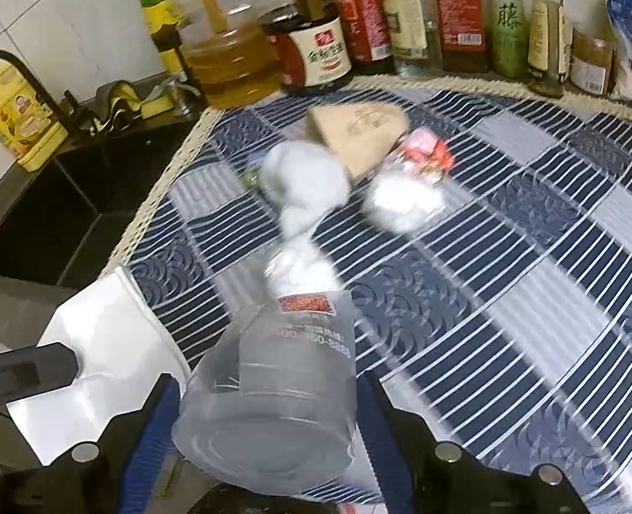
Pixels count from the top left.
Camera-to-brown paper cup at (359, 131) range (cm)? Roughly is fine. 31
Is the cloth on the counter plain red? No, the cloth has a blue and white pattern.
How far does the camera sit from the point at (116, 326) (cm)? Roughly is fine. 14
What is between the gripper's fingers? A clear plastic cup is between the gripper's fingers.
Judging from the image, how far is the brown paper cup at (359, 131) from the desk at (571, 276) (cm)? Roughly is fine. 21
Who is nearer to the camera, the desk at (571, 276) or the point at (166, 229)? desk at (571, 276)
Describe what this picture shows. A robot gripper is at a counter covered with a blue and white patterned cloth, with crumpled litter on it, a dark sink to the left and a row of bottles and jars at the back.
